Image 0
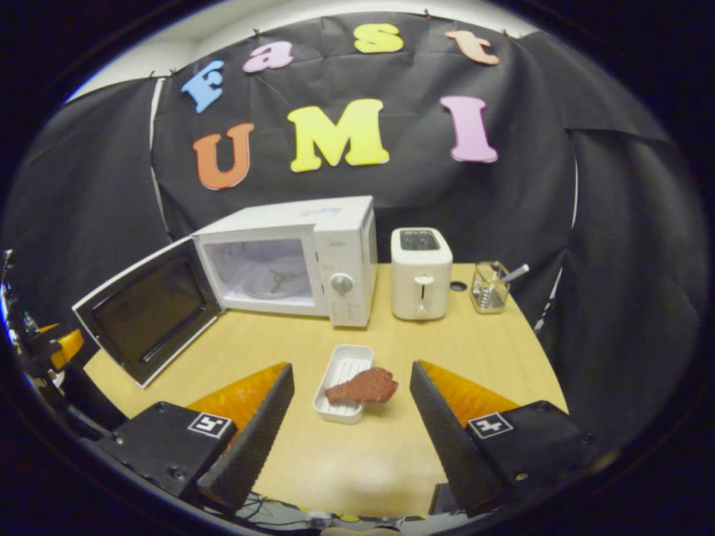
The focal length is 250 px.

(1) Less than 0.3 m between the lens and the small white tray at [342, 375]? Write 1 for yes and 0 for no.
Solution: 0
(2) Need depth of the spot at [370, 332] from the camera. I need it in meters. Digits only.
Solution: 0.493
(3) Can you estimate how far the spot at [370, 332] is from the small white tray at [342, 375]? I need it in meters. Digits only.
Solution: 0.144
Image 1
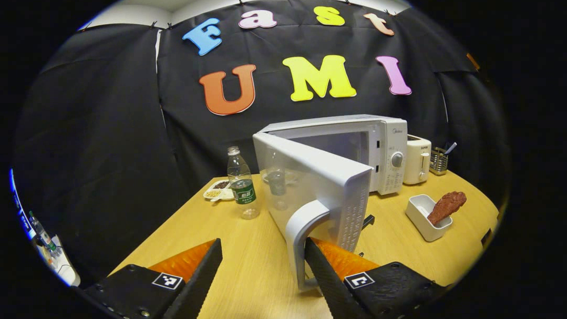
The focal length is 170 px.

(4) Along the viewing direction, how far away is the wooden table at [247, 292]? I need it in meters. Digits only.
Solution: 0.191
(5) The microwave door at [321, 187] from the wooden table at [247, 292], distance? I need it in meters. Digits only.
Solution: 0.248
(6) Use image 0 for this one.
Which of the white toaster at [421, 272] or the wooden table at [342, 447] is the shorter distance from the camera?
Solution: wooden table
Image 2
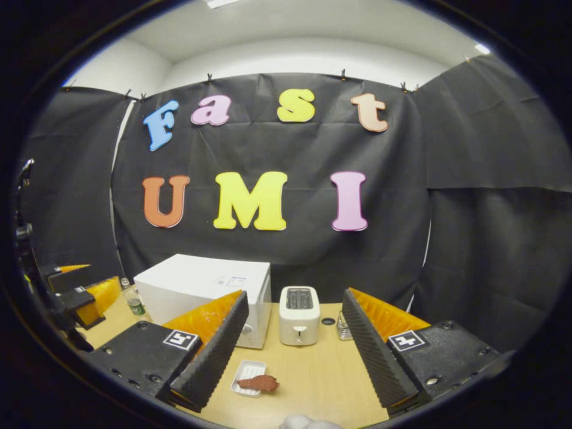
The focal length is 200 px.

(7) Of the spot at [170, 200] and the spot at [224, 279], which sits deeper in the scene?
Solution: spot at [170, 200]
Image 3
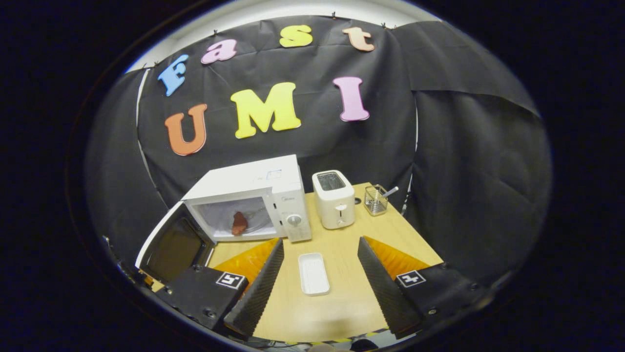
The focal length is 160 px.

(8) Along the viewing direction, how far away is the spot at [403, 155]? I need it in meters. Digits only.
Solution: 0.889
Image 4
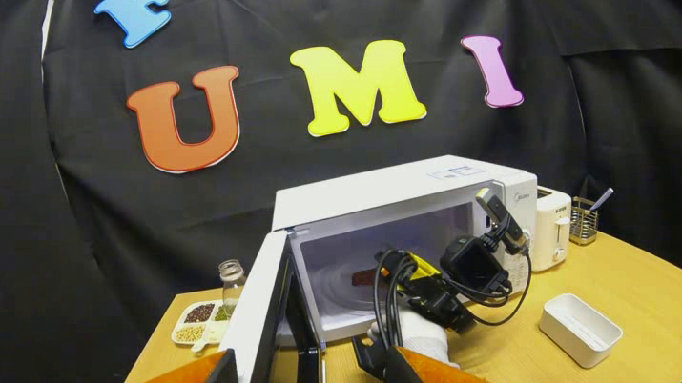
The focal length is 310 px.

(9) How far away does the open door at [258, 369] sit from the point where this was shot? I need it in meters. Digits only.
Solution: 0.145
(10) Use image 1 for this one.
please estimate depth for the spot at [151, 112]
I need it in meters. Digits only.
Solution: 0.649
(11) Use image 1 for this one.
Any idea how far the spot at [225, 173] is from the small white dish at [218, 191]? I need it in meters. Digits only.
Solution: 0.268
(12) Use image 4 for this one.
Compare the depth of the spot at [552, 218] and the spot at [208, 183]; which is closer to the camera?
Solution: spot at [552, 218]
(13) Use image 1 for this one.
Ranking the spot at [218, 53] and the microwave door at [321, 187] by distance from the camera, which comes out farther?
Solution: spot at [218, 53]
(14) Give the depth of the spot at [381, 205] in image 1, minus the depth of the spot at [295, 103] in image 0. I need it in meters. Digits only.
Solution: -0.298
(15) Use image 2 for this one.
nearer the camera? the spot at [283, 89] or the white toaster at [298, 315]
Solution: white toaster at [298, 315]
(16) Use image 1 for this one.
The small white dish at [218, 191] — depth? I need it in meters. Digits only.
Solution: 0.593
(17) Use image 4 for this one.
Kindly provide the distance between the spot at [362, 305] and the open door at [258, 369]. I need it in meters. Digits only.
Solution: 0.348
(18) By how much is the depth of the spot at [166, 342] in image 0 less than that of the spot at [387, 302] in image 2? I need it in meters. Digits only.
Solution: 0.433
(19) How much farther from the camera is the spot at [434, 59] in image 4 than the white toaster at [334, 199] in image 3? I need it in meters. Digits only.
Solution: 0.322
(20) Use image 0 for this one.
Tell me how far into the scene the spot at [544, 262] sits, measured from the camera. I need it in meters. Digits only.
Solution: 0.744
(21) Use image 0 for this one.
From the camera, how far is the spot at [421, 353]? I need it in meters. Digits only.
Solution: 0.417
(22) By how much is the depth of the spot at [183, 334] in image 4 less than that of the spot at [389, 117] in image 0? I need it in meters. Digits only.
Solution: 0.209
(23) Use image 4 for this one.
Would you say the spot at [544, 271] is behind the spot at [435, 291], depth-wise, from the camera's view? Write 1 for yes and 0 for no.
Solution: 1
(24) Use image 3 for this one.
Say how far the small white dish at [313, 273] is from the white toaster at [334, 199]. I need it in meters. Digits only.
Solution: 0.274
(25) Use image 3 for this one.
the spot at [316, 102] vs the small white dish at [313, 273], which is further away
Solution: spot at [316, 102]
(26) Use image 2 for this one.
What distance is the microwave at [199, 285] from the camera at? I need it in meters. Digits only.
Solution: 0.474
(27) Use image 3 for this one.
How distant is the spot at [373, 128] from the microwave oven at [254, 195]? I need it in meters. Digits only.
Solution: 0.748
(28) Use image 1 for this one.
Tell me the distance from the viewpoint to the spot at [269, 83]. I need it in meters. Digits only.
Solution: 0.755
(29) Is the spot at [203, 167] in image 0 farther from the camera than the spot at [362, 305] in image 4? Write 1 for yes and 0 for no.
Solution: 1
